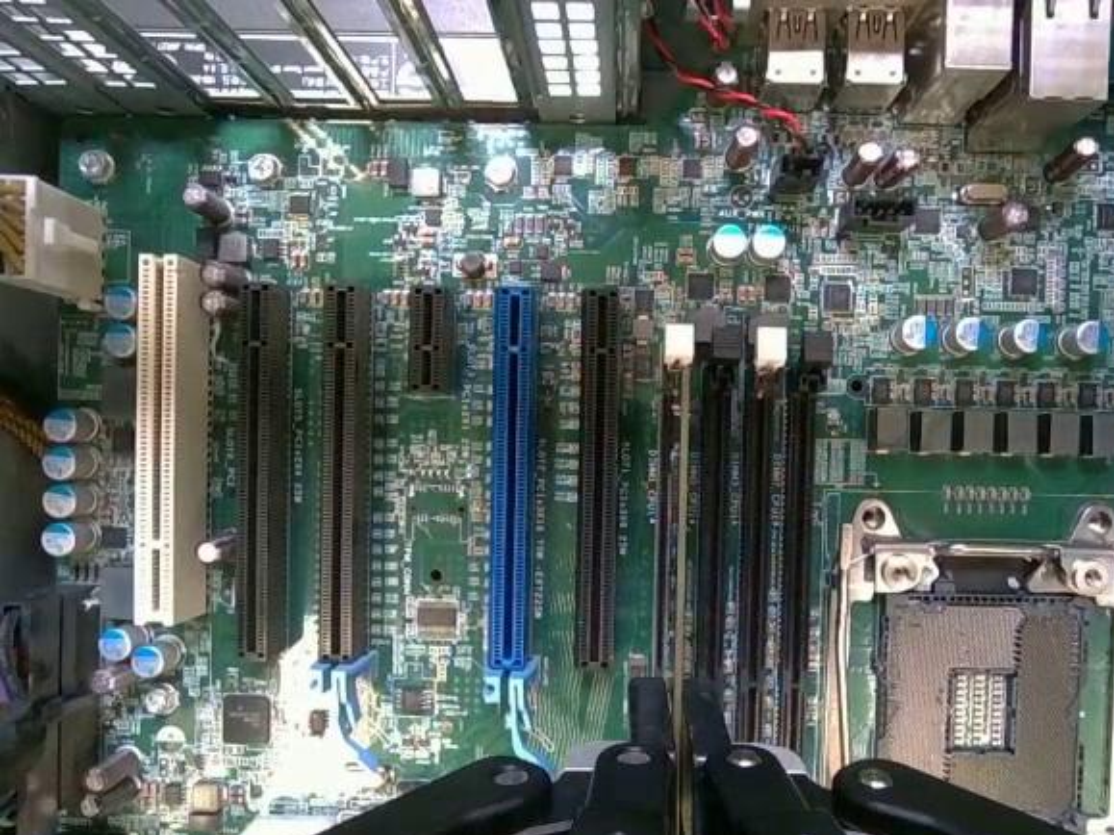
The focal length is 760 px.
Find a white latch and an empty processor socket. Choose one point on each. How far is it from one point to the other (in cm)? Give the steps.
White latch: at (676, 349), depth ≈ 16.9 cm
Empty processor socket: at (999, 703), depth ≈ 18.6 cm
Offset in the image plane ≈ 11.8 cm
Depth offset = 18.6 - 16.9 = 1.7 cm
Distance = √(offset in the image plane² + depth offset²) = √(11.8² + 1.7²) = 11.9 cm
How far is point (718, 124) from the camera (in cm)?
18.6
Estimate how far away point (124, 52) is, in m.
0.159
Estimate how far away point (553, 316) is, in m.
0.187
